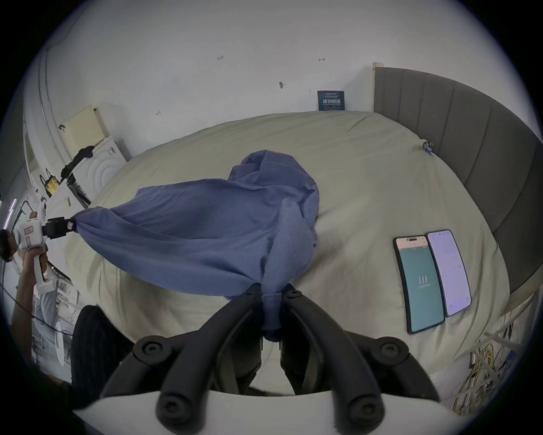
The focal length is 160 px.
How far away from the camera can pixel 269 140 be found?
0.54 meters

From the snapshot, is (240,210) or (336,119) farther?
(336,119)

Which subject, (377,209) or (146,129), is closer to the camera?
(377,209)

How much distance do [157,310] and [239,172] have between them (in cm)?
33.7

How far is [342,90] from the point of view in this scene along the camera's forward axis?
74.2 centimetres

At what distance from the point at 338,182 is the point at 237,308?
32.7 centimetres

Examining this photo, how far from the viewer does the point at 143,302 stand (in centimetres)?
21.8

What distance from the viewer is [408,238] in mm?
215

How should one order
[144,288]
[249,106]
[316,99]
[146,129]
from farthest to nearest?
[146,129]
[249,106]
[316,99]
[144,288]

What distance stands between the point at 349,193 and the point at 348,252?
13.3 centimetres

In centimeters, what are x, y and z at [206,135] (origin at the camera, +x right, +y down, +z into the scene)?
(-37.4, -46.9, 79.2)

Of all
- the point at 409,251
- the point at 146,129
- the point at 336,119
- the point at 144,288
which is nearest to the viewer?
the point at 409,251

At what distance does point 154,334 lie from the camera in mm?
178

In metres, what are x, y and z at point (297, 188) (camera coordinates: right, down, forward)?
(0.051, -0.056, 0.305)

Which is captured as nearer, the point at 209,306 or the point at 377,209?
the point at 209,306

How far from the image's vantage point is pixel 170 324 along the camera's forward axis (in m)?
0.19

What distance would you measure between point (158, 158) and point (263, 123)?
0.63 metres

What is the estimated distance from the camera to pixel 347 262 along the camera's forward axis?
0.734 feet

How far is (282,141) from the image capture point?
1.689 ft

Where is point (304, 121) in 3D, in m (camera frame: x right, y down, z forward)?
(0.152, -0.441, 0.642)

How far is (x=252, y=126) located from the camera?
0.71 metres

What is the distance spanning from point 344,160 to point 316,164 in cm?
8.0

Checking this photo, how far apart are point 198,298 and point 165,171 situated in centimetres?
58.4
